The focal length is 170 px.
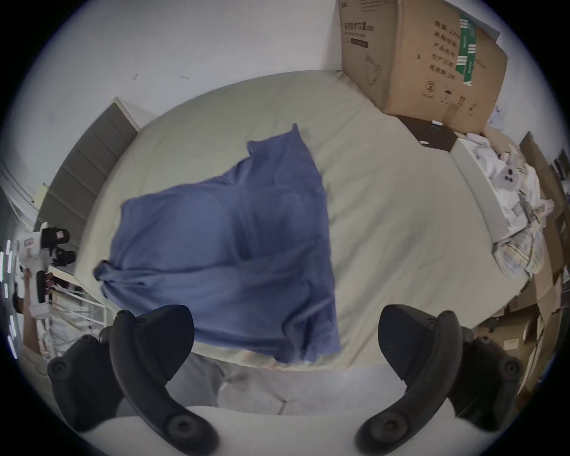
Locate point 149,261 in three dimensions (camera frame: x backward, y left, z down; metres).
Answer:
(-0.292, 0.302, 0.073)

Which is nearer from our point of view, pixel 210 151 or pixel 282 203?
pixel 282 203

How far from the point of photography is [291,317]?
21.4 cm

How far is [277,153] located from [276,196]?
0.119 meters

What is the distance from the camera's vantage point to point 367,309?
0.672 feet

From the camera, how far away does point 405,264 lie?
0.721ft

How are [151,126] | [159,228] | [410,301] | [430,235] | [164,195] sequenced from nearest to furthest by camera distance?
[410,301], [430,235], [159,228], [164,195], [151,126]

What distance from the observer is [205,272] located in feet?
0.857

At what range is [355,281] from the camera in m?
0.226

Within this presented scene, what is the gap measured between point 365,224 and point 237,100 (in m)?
0.695

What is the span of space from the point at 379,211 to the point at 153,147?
87.3cm

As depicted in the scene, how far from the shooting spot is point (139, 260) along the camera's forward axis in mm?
296

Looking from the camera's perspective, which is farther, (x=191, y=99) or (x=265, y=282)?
(x=191, y=99)

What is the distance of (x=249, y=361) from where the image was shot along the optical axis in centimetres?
20.1

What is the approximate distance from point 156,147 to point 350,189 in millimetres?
771

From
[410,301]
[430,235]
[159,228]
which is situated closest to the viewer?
[410,301]

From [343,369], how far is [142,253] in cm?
46.2

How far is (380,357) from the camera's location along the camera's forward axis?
171 millimetres

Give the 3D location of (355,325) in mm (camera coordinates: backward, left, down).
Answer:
(-199, -100, 137)

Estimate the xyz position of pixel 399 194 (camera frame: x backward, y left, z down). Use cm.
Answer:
(-27.2, -22.0, -6.6)

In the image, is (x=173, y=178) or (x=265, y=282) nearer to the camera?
(x=265, y=282)

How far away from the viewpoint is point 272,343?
20.6cm

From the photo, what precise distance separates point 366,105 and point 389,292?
563 mm
